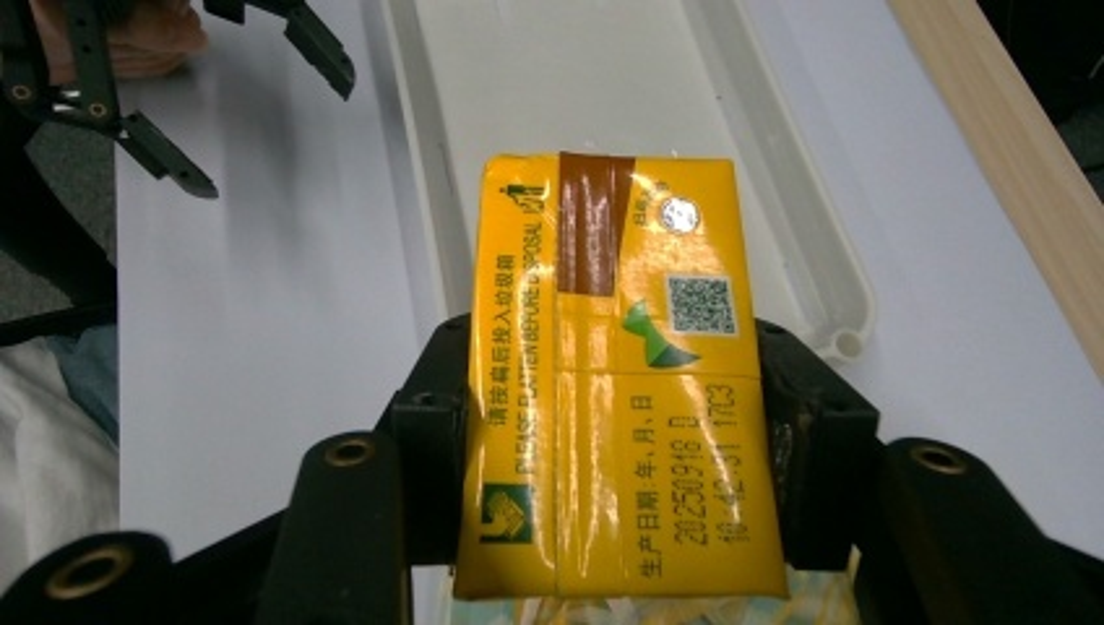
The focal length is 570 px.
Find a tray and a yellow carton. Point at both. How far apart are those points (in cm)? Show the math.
Tray: at (615, 76), depth ~ 36.0 cm
Yellow carton: at (618, 498), depth ~ 7.6 cm
Gap in the image plane ~ 17.8 cm
Depth gap = 36.0 - 7.6 = 28.4 cm
Straight-line distance = sqrt(gap in the image plane**2 + depth gap**2) = sqrt(17.8**2 + 28.4**2) = 33.5 cm
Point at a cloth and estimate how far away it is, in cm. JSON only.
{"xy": [58, 457], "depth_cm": 33.3}
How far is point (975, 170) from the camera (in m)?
0.351
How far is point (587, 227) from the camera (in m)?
0.089
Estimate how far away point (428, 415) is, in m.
0.072
